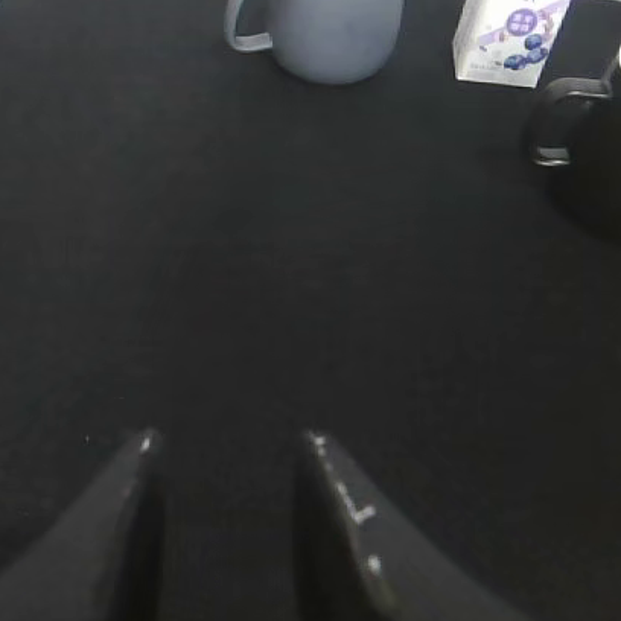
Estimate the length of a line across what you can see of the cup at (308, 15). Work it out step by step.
Actual size ≈ 11.3 cm
Edges: (226, 15), (401, 15)
Apparent size = 401 - 226 = 175 px
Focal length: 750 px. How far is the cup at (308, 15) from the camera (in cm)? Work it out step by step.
Distance from the camera = focal length · actual size / apparent size = 750 · 11.3 / 175 = 48.4 cm
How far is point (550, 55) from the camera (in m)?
0.547
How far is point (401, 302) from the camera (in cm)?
37.8
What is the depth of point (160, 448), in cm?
31.5
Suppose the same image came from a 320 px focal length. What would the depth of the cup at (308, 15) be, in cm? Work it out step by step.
Distance from the camera = focal length · actual size / apparent size = 320 · 11.3 / 175 = 20.7 cm
